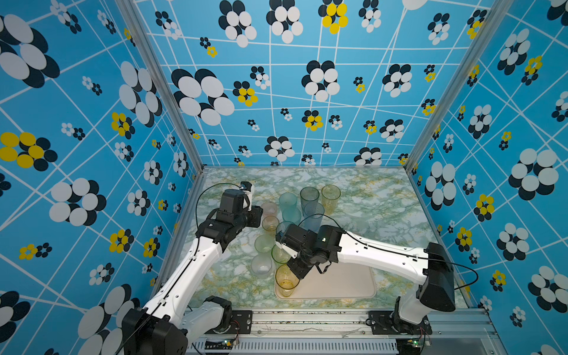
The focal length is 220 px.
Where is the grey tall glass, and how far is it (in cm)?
(308, 194), 98.0 cm
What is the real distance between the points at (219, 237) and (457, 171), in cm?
97.4
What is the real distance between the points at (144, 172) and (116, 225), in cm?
21.6
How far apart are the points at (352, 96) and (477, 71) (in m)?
0.448
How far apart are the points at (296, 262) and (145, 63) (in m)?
0.900
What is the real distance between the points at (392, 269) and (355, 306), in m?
0.415
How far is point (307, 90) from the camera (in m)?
0.942
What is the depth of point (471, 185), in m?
0.840
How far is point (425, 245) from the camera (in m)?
0.937
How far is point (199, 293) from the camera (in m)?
0.815
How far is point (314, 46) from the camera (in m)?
0.816
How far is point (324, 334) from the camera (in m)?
0.737
